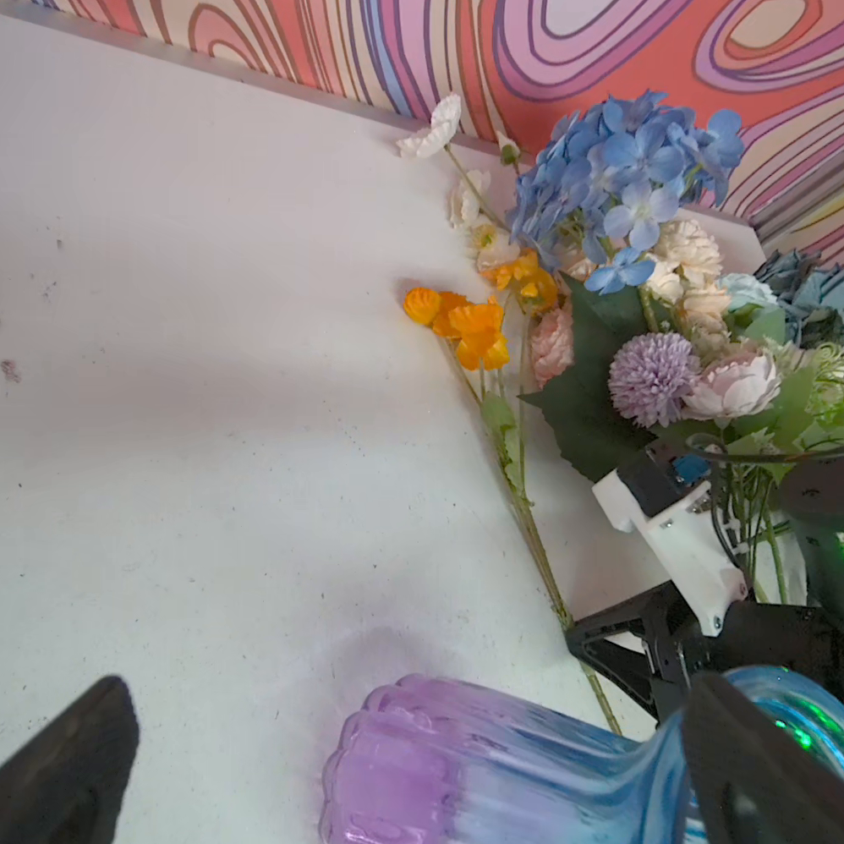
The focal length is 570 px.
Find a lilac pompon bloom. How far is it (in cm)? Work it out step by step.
Location: (654, 370)
Edge pixels: (632, 420), (669, 333)
Apparent size = sqrt((669 - 632)**2 + (420 - 333)**2) = 95 px
Real size ~ 6.1 cm
Distance from the camera = focal length * real size / apparent size = 570 * 6.1 / 95 = 36.6 cm
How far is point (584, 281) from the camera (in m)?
0.42
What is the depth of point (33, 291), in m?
0.32
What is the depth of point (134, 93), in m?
0.40
